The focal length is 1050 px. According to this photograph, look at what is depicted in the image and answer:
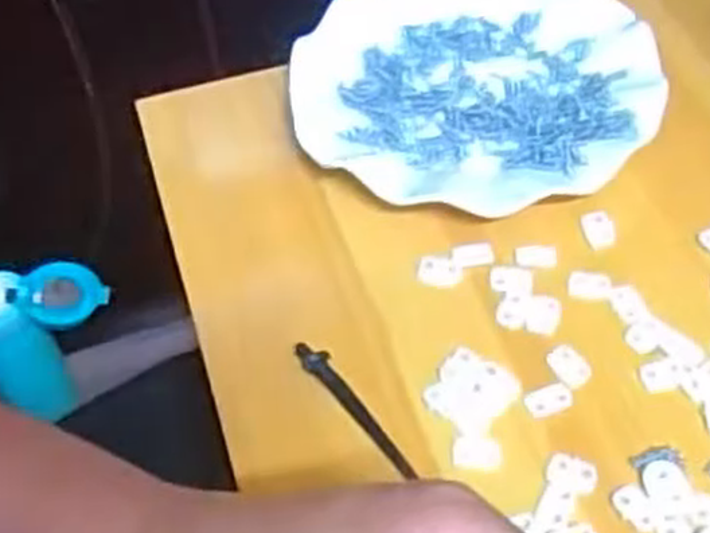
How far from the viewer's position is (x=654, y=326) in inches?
17.53

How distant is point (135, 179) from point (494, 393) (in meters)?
0.526

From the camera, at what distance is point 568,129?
1.676ft

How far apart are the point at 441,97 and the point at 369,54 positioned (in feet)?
0.156

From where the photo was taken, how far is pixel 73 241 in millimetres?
900

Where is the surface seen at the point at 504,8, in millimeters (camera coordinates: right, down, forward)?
(83, -143, 575)

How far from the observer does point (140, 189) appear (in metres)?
0.888

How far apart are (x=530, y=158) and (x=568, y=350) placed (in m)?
0.110

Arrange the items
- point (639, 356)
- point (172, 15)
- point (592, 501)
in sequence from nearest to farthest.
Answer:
point (592, 501) → point (639, 356) → point (172, 15)

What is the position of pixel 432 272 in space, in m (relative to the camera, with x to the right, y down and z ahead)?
(0.035, 0.003, 0.473)

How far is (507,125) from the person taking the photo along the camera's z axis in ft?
1.713

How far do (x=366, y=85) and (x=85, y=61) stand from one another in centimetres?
36.1

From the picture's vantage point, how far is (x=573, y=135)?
0.507 metres

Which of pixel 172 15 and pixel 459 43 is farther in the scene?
pixel 172 15

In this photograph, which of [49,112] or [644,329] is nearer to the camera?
[644,329]

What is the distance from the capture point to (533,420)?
41.9cm

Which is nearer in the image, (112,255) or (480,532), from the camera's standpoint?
(480,532)

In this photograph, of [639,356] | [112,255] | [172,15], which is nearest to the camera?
[639,356]

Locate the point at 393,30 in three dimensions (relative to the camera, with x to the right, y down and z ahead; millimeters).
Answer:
(21, -129, 572)

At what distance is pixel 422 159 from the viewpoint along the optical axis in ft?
1.687

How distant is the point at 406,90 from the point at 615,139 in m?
0.115

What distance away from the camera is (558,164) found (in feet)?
1.622

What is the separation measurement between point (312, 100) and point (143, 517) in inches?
11.00
